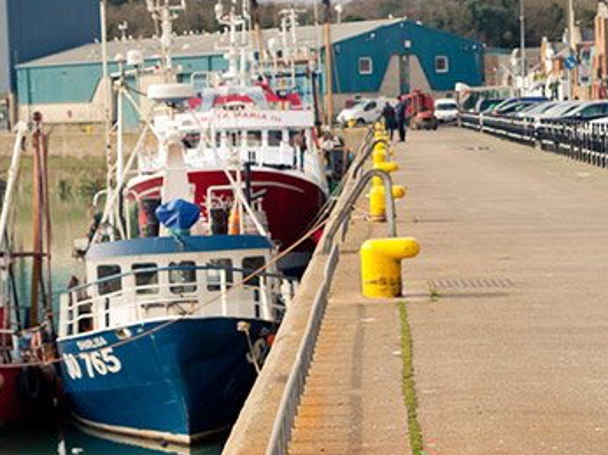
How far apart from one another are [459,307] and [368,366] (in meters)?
3.57

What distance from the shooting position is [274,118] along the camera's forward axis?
124 ft

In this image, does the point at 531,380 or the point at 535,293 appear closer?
the point at 531,380

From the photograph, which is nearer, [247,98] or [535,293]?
[535,293]

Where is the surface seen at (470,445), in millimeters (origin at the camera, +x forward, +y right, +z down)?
(9730, 907, 1190)

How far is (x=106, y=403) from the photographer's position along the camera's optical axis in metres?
22.7

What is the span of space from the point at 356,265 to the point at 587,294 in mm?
4430

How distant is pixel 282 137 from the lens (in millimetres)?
38411

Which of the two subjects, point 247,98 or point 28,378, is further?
point 247,98

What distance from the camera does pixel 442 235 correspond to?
24.6 metres

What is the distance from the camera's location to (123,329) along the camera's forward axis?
21943 mm

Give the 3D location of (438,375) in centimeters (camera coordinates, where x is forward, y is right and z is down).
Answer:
(1224, 92, 101)

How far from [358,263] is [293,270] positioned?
11627 millimetres

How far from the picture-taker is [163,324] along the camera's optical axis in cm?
2140

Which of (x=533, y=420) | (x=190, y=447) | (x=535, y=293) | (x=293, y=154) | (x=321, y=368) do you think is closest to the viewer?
(x=533, y=420)

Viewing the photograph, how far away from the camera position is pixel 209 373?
21.5 m

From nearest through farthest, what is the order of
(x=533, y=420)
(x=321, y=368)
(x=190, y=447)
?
(x=533, y=420), (x=321, y=368), (x=190, y=447)

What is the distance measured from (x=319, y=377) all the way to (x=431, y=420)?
200cm

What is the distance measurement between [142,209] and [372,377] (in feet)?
66.3

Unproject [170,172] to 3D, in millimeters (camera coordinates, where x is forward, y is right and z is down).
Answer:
(30774, -2268, -942)

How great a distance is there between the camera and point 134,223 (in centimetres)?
5110

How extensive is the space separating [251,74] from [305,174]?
615 inches

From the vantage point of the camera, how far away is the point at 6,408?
943 inches
